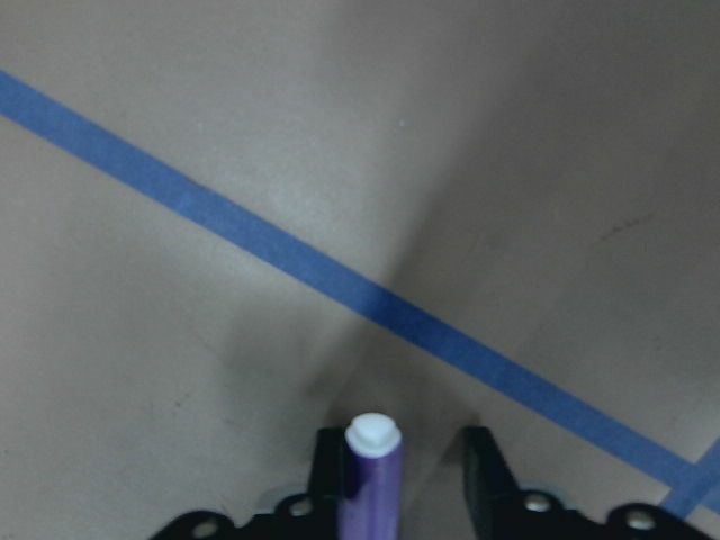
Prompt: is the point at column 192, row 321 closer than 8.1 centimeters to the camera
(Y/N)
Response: N

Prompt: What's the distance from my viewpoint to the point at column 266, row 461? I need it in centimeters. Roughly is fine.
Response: 16 centimeters

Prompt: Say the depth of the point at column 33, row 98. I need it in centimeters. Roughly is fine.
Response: 13 centimeters

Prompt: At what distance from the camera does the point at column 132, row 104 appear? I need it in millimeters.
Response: 127 millimeters

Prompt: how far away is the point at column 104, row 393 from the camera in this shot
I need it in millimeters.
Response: 151 millimeters

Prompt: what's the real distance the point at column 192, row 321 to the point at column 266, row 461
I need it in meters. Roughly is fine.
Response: 0.05 meters

